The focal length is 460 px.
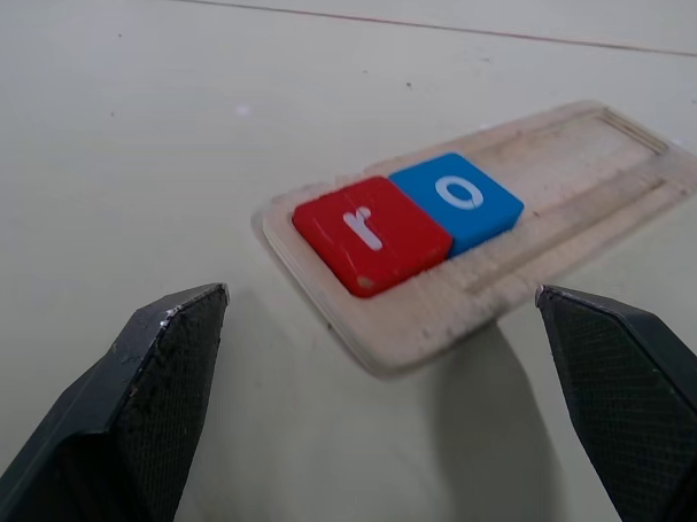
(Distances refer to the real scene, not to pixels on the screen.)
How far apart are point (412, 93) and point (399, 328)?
0.119 meters

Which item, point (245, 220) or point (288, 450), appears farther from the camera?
point (245, 220)

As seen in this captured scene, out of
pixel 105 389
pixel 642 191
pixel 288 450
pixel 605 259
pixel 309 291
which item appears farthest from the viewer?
pixel 642 191

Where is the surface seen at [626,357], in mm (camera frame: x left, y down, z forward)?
(-44, 15, 71)

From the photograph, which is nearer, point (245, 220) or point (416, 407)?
point (416, 407)

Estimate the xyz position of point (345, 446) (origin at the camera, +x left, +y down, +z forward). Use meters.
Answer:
(0.001, 0.038, 0.091)

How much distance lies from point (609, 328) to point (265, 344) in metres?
0.069

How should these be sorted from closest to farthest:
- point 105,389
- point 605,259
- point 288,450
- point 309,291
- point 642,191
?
point 105,389 → point 288,450 → point 309,291 → point 605,259 → point 642,191

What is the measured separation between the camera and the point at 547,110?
0.645 ft

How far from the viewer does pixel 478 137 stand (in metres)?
0.172

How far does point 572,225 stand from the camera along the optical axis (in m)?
0.144

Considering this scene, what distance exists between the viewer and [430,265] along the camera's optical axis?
115 mm

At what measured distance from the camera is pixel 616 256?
0.454 ft

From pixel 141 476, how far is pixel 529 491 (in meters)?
0.073

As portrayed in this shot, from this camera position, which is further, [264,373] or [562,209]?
[562,209]

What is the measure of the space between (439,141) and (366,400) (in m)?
0.106

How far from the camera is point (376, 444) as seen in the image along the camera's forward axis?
92mm

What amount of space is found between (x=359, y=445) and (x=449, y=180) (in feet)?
0.260

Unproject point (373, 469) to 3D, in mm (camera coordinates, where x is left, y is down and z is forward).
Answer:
(-5, 42, 89)

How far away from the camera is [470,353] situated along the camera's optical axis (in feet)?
0.357

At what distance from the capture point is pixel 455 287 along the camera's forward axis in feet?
0.378

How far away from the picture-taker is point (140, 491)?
0.062 metres

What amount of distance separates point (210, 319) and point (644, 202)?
0.155 m
